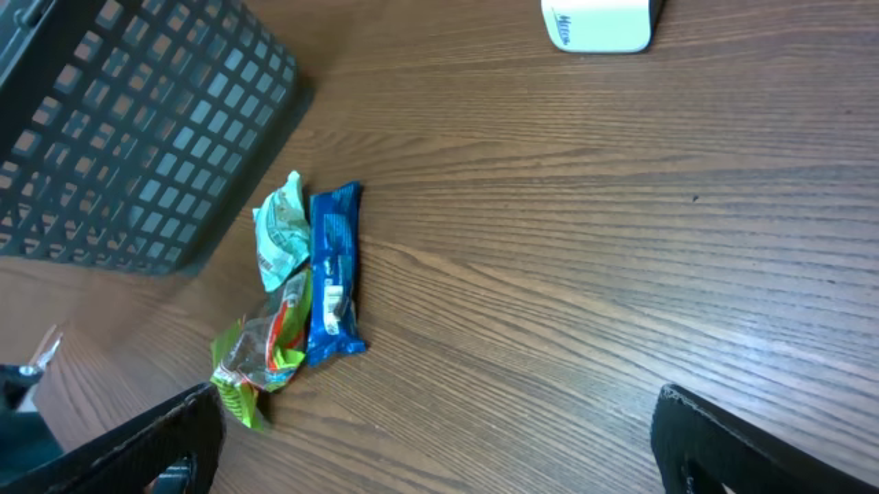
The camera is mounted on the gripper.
Would a sideways shift to the camera's right take the gripper toward or away from the blue packet @ (334,338)?
Away from.
Which edge of the image, left or right, is the blue packet @ (334,338) closer to than the gripper is?
Left.
